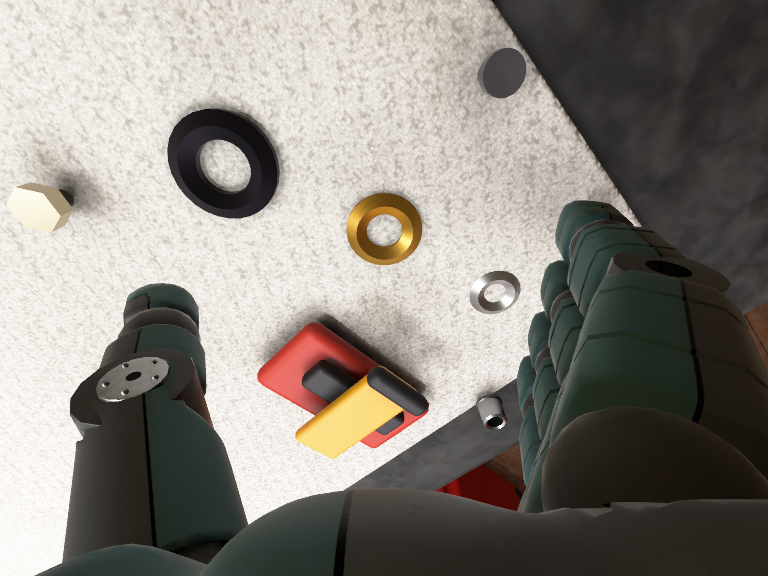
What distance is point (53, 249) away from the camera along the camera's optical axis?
0.32 m

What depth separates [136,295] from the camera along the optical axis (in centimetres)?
15.5

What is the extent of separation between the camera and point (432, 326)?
380 millimetres

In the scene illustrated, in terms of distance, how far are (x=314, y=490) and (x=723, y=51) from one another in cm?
65.5

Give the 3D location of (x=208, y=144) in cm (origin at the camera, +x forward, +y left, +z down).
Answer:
(28.1, 13.8, -11.3)

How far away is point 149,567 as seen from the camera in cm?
4.4

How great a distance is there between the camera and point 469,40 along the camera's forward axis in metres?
0.25

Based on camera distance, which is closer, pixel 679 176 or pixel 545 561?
pixel 545 561

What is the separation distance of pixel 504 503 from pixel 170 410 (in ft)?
6.24

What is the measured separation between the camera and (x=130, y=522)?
7.0 cm

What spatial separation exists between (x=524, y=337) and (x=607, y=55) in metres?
0.26

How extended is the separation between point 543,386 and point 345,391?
0.25 m

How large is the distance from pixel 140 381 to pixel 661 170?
0.41 meters

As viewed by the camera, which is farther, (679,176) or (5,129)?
(679,176)

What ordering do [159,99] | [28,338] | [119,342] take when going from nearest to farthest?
[119,342] → [159,99] → [28,338]

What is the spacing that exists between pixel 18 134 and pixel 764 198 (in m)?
0.64

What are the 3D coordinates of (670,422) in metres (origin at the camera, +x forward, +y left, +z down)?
(0.047, -0.038, 0.018)

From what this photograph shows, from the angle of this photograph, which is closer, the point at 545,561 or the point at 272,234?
the point at 545,561

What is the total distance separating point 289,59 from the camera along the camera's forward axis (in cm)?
25.4

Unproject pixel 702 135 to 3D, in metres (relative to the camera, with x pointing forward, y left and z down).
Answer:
(0.304, -0.271, -0.130)

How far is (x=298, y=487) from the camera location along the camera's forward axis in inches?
20.61

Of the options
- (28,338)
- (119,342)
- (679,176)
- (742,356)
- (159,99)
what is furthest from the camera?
(28,338)

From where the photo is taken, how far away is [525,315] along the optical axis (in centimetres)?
37.7
